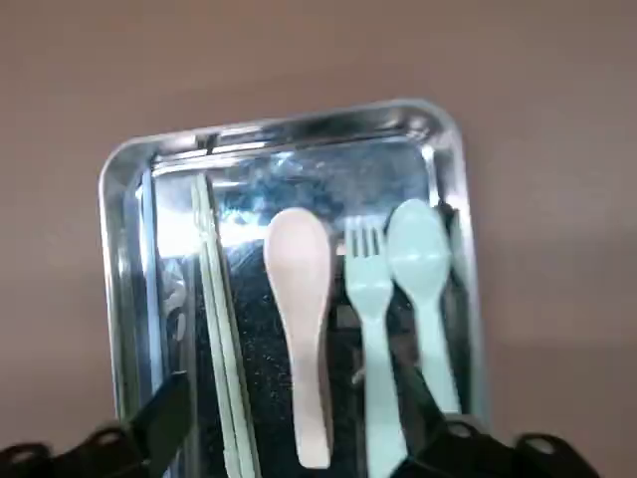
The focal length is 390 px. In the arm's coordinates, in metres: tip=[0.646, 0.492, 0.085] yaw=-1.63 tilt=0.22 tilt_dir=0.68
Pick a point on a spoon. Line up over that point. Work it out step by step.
Spoon: at (416, 238)
Spot straight below the gripper: (318, 346)
Offset right in the picture: about 0.052 m
Offset up in the picture: about 0.057 m
Picture right, in the arm's axes = (cos(yaw), sin(yaw)) = (cos(-1.63), sin(-1.63)) = (-0.059, -0.998)
Picture up, in the arm's axes = (-sin(yaw), cos(yaw)) = (0.998, -0.059)
Move = offset right * picture right + offset up * picture up = 0.052 * (-0.059, -0.998) + 0.057 * (0.998, -0.059) = (0.054, -0.055) m
New position = tip + move = (0.646, 0.492) + (0.054, -0.055) = (0.700, 0.437) m
Length of the move = sqrt(0.054^2 + (-0.055)^2) = 0.077 m
Lined up to begin with (within 0.02 m)? 0.077 >= 0.02, so no
